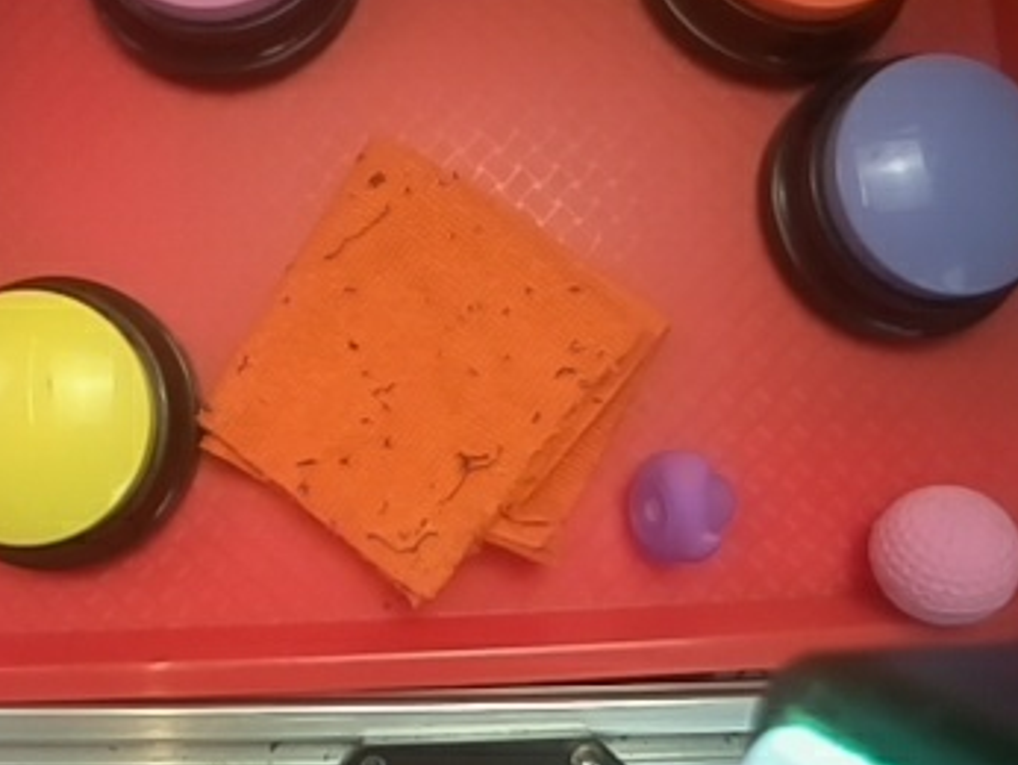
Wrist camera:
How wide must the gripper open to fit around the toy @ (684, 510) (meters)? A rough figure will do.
about 0.03 m
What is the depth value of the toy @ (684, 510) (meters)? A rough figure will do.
about 0.27 m
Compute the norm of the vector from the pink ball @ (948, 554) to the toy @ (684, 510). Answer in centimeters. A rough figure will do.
about 7 cm
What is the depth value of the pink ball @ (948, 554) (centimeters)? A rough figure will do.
about 26 cm
